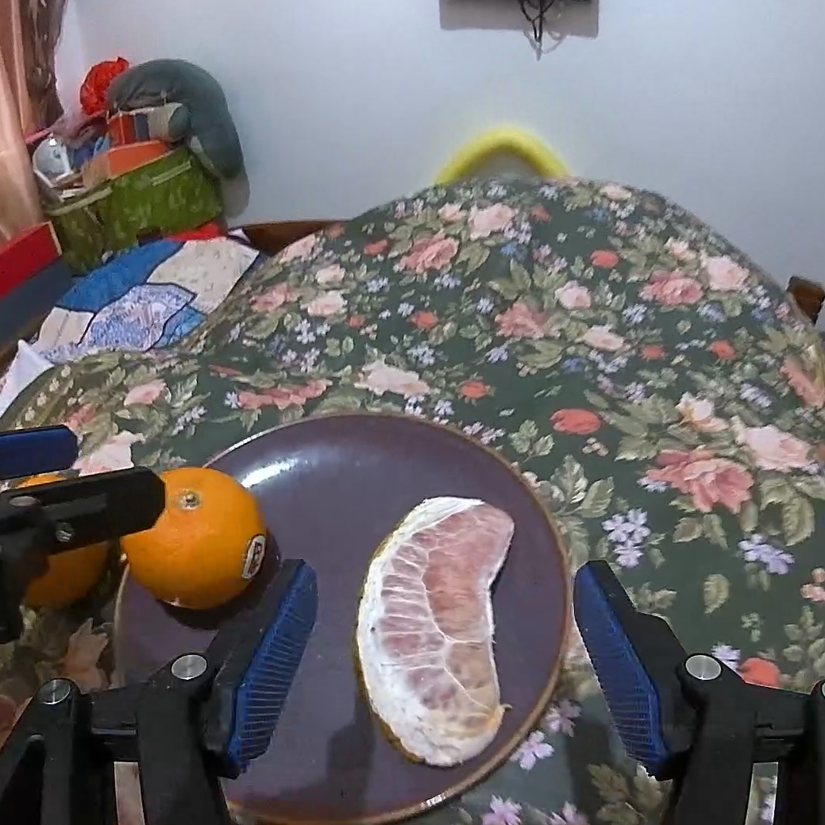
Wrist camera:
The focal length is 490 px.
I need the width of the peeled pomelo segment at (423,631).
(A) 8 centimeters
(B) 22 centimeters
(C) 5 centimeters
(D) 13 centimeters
(C) 5 centimeters
